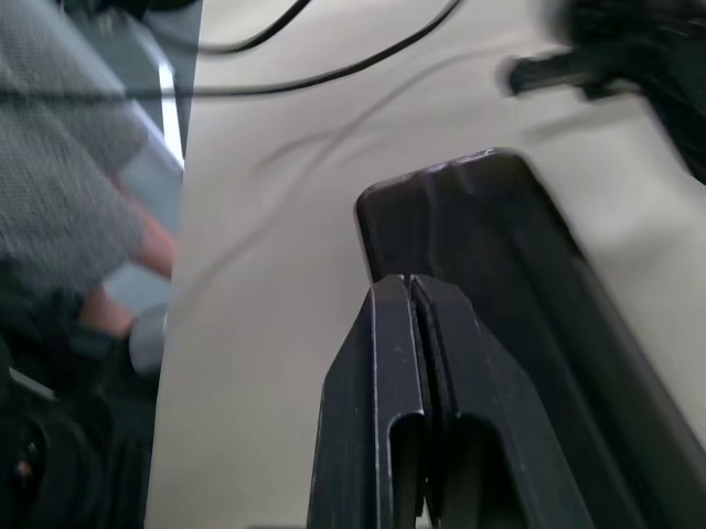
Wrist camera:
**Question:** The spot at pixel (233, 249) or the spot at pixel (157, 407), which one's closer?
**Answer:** The spot at pixel (157, 407).

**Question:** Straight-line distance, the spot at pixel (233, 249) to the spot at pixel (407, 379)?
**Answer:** About 20.3 cm.

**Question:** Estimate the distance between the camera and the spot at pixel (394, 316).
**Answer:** About 7.4 cm.

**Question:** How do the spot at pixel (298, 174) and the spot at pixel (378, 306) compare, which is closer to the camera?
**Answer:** The spot at pixel (378, 306).

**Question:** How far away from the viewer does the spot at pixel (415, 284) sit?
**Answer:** About 8.3 cm.

